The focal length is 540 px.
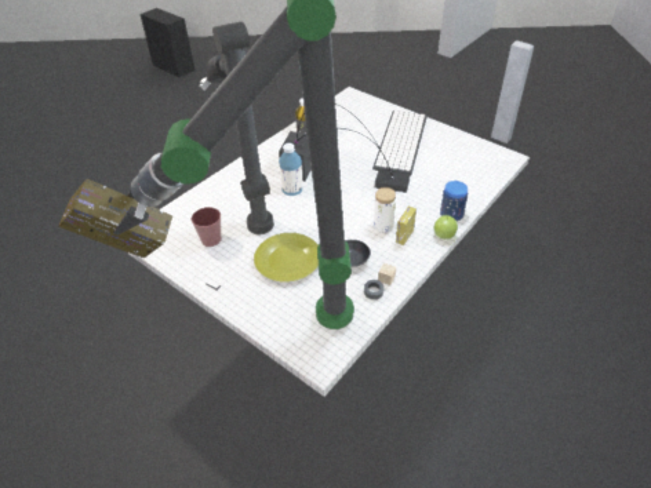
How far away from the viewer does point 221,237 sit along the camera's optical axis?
1.537 metres

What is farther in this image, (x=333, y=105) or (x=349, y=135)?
(x=349, y=135)

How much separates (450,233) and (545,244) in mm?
1102

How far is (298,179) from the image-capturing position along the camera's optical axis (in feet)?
5.372

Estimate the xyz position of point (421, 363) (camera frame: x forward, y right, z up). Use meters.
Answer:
(1.987, 0.348, -0.431)

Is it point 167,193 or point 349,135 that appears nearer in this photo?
point 167,193

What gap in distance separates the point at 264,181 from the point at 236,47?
1.242 feet

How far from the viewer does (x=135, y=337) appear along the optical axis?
2.102 metres

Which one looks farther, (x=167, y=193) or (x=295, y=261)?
(x=295, y=261)

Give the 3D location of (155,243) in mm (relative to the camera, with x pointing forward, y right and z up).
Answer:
(1097, -337, 2)

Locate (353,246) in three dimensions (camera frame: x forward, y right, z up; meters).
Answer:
(1.499, 0.078, -0.005)

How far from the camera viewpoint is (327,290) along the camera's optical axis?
4.101 ft

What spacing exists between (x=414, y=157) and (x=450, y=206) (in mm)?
307

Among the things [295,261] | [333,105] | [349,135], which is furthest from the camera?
[349,135]

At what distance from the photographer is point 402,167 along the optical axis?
173.3cm

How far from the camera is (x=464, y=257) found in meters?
2.346

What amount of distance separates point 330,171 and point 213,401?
3.913ft

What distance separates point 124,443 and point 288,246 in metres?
0.886

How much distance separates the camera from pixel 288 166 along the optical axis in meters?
1.590

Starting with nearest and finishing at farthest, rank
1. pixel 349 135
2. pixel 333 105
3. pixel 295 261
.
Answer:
pixel 333 105 < pixel 295 261 < pixel 349 135

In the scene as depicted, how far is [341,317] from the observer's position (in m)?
1.302

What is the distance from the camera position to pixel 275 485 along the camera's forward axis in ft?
5.597

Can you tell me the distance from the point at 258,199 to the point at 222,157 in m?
1.492
